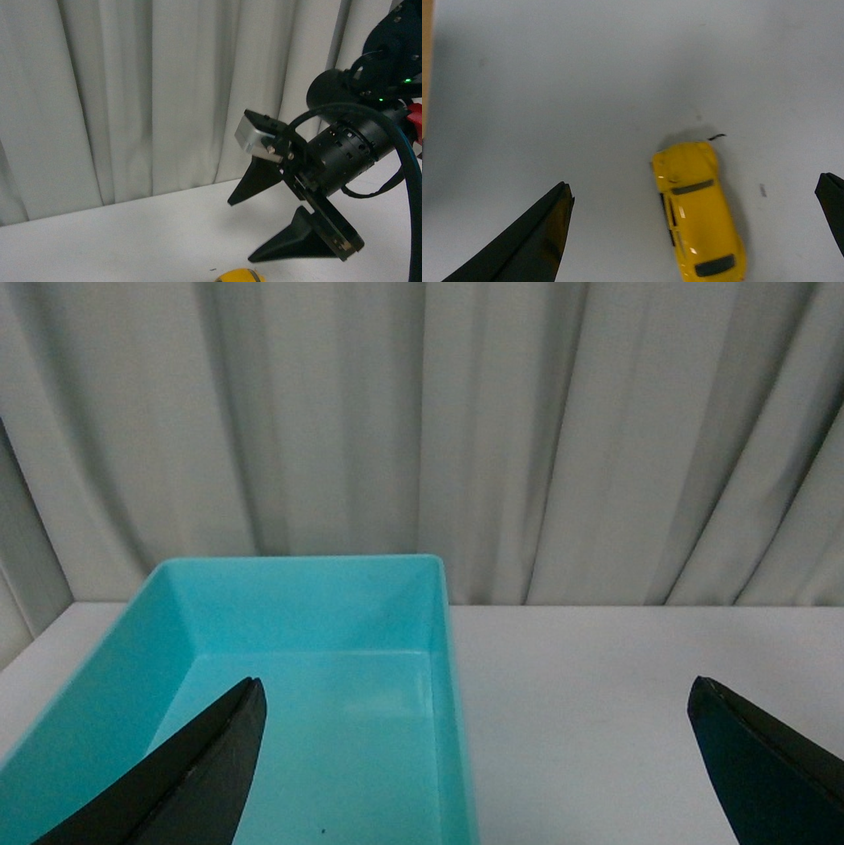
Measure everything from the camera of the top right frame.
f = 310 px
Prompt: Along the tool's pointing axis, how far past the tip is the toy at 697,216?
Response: Looks like 5.9 cm.

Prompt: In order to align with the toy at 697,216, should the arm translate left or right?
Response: That's right.

